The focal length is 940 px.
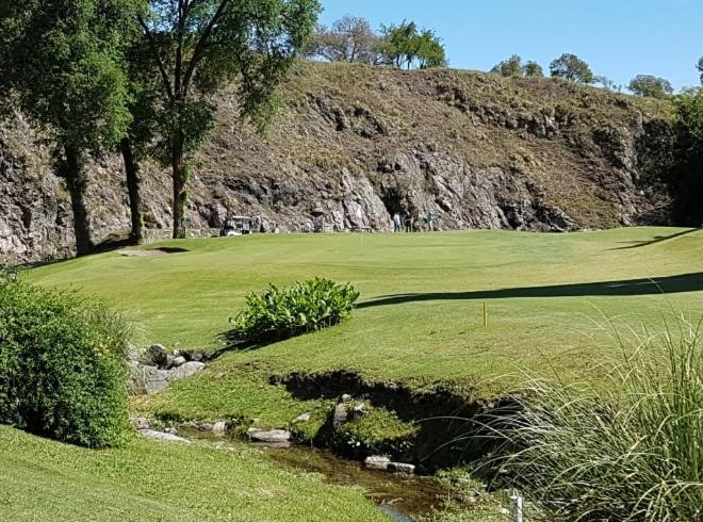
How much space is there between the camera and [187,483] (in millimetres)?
11199

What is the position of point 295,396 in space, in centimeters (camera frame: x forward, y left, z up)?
(1627, 96, -233)

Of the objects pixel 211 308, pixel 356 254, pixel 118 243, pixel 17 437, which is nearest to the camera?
pixel 17 437

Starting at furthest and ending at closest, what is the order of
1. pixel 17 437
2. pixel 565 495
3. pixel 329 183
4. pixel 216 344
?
pixel 329 183, pixel 216 344, pixel 17 437, pixel 565 495

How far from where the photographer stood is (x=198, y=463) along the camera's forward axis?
40.5 ft

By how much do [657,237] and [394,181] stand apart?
2664cm

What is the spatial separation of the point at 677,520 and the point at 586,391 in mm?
1574

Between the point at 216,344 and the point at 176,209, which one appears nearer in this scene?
the point at 216,344

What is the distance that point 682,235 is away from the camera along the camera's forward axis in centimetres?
3796

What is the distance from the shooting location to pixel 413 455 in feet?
44.0

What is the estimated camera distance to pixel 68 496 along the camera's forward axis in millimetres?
8832

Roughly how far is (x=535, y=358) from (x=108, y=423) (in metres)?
6.18

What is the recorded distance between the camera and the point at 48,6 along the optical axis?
3726 centimetres

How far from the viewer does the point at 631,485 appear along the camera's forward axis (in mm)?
5001

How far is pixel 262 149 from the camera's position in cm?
6609

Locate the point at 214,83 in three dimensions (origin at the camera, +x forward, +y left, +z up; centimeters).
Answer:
(4708, 680, 882)

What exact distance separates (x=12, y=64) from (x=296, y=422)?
27.5 metres

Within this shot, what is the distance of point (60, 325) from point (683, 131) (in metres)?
56.4

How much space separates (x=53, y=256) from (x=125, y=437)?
3968 centimetres

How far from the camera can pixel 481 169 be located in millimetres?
76491

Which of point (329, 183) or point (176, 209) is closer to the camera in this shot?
point (176, 209)

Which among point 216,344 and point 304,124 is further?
point 304,124

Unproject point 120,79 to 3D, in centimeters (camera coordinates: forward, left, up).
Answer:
(3821, 927, 731)
